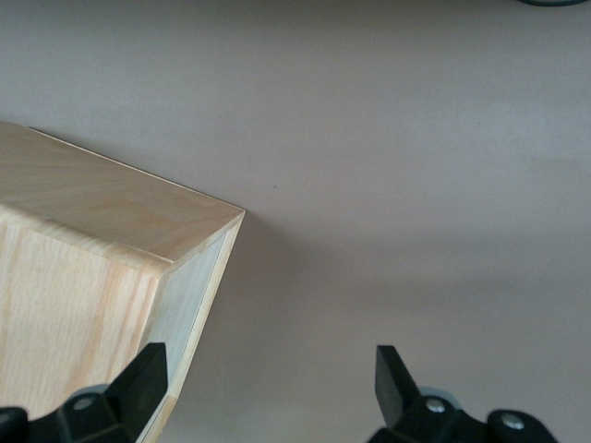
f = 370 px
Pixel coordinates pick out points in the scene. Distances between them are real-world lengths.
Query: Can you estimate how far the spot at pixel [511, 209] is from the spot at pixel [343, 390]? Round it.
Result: Roughly 0.36 m
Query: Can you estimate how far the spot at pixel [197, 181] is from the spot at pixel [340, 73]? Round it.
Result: Roughly 0.24 m
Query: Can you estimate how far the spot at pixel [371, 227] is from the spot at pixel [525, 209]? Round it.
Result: Roughly 0.21 m
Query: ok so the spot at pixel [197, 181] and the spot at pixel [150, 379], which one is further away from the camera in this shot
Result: The spot at pixel [197, 181]
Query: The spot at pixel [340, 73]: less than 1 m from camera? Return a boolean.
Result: True
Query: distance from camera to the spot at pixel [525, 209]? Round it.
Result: Roughly 0.51 m
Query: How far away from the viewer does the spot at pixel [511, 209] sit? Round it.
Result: Roughly 0.51 m
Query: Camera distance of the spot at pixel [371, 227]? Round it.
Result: Roughly 0.51 m
